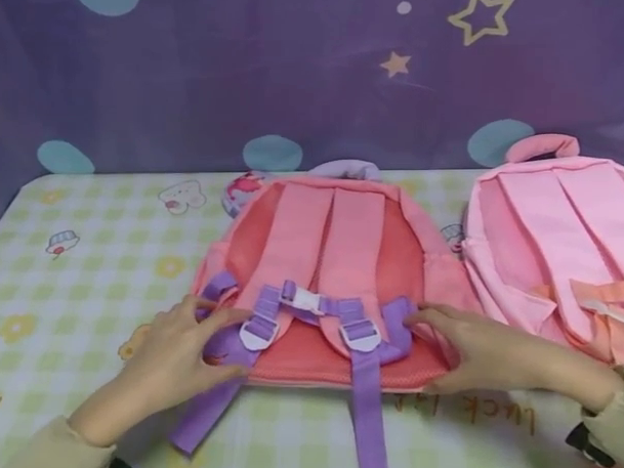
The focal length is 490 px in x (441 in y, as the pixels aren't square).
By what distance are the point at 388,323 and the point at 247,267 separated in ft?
0.531

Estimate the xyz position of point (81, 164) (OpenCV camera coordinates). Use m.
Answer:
(-0.345, -0.114, 0.702)

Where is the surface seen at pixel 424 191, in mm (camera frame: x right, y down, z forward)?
(152, -66, 675)

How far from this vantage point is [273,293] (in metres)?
0.514

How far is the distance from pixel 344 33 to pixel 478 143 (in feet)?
0.856

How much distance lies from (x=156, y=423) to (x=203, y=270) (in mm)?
173

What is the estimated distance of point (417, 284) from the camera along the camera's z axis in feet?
1.730

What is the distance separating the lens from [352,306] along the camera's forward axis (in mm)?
504

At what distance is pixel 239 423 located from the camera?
1.531 ft

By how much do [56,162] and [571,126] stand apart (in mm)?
717

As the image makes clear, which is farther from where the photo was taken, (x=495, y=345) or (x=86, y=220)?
(x=86, y=220)

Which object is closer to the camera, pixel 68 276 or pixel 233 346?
pixel 233 346

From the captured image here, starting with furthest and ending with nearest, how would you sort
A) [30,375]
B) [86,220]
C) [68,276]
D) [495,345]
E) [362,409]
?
1. [86,220]
2. [68,276]
3. [30,375]
4. [362,409]
5. [495,345]

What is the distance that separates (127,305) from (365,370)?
286 millimetres

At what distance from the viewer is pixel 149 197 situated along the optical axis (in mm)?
680

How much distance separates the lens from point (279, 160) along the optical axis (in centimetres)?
69.1

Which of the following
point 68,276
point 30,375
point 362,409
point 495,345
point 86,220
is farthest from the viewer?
point 86,220

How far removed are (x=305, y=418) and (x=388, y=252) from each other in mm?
208

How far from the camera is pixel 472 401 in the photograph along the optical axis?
479mm

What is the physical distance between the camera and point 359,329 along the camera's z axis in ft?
1.514

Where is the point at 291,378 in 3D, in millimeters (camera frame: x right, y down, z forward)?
(-20, 146, 459)

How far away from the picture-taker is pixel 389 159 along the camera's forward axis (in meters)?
0.700

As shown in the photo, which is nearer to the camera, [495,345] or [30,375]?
[495,345]
